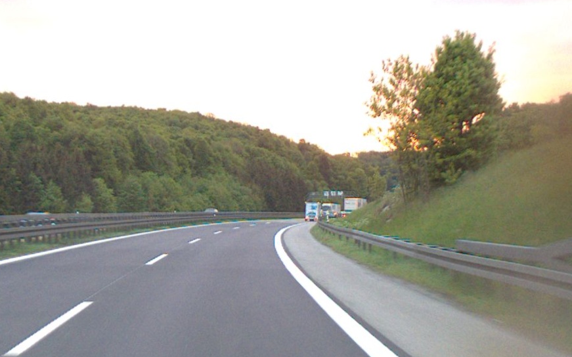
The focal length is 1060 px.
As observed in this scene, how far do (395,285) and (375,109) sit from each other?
3633 centimetres

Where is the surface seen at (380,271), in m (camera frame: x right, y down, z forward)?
(2.41, 2.27, 27.24)

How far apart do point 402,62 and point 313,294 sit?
129ft

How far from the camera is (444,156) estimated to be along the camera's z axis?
5940cm

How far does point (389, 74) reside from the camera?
5735 cm

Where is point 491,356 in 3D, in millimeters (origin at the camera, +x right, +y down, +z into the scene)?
(2228, 1838, 11593)

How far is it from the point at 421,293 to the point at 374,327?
6.17m

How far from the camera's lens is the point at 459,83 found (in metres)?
58.5

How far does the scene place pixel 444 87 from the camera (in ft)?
192

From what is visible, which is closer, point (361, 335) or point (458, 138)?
point (361, 335)

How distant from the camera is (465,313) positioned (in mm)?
16324

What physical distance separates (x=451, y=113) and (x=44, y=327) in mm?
46824

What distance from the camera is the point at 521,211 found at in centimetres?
3341

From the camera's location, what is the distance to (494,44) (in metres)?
61.2

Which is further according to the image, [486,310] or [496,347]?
[486,310]

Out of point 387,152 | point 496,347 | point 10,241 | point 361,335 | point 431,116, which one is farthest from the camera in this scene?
point 387,152

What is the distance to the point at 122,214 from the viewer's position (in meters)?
60.7

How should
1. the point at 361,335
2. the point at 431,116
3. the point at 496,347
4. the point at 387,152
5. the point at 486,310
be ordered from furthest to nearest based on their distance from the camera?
the point at 387,152 > the point at 431,116 > the point at 486,310 > the point at 361,335 > the point at 496,347

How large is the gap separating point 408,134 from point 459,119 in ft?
14.1

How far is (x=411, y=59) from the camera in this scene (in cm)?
5711

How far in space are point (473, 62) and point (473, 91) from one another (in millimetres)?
1783

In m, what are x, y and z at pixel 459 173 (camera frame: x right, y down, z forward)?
(9.24, -0.23, 57.27)
